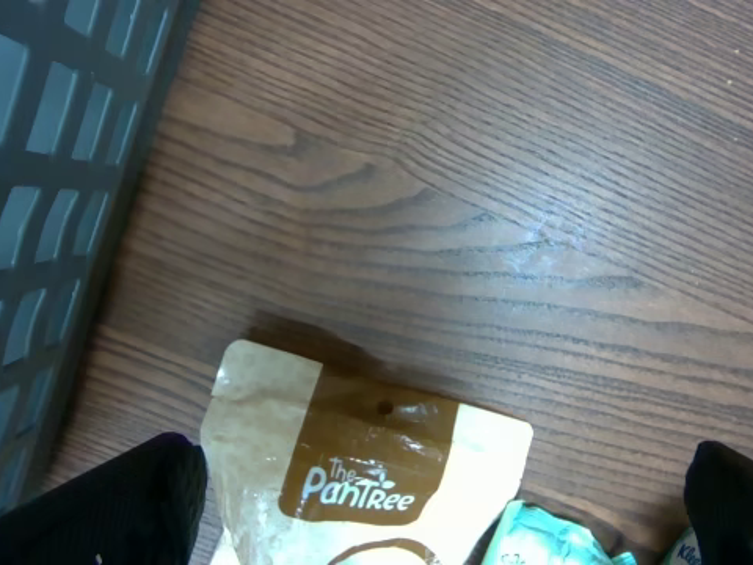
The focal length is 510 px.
to point at the Pantree pouch at x=366, y=470 how must the gripper move in left right and up down
Measure in mm.
32 to the left, then 103 down

what depth is the Pantree pouch at x=366, y=470 at
Measure in mm. Number only.
228

